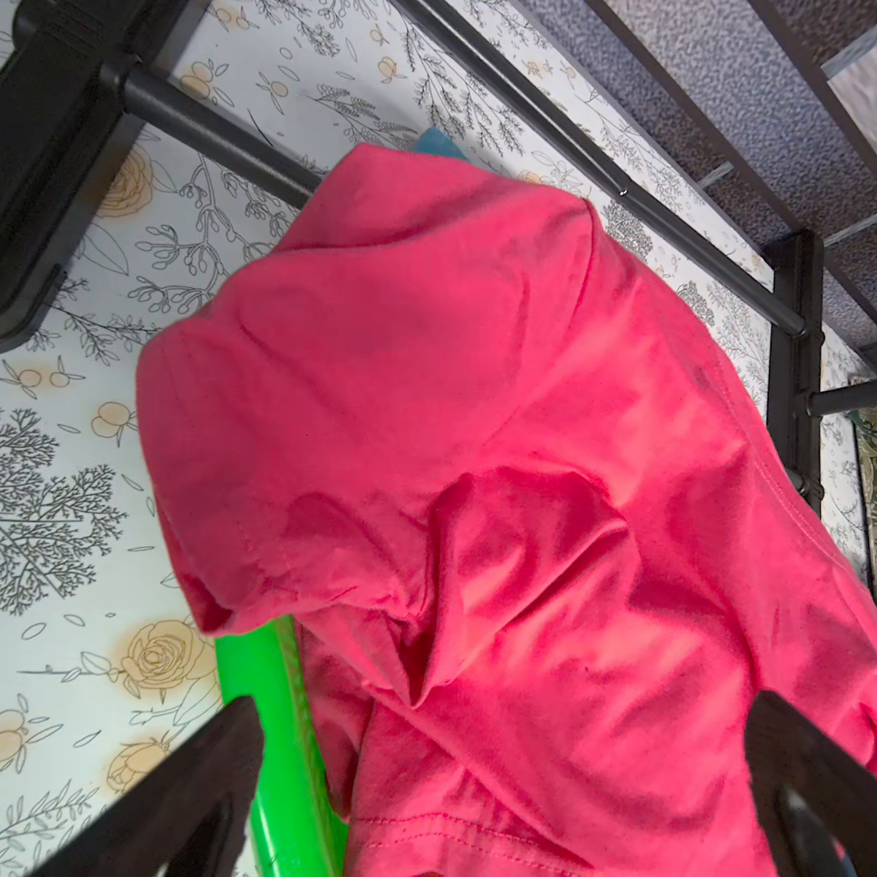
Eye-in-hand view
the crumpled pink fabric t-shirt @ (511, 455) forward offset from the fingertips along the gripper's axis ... 5 inches
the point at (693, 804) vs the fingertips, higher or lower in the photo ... lower
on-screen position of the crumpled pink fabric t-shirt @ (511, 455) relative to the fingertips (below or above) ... above
